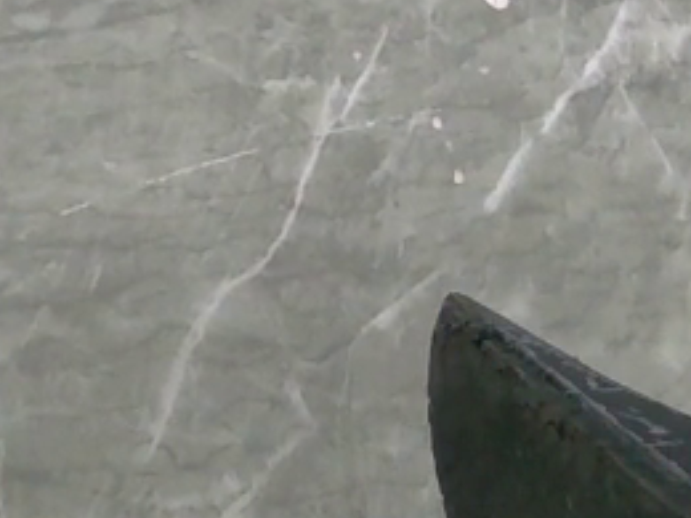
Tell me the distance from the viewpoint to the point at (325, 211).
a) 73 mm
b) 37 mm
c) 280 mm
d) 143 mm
c)
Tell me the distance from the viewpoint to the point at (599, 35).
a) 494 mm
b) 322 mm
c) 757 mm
b)
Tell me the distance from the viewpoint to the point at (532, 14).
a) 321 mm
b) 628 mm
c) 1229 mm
a)
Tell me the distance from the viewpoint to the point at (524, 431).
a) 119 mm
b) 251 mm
a)
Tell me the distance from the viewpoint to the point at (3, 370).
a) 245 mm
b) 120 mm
a)
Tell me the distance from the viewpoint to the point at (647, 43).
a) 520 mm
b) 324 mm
b)
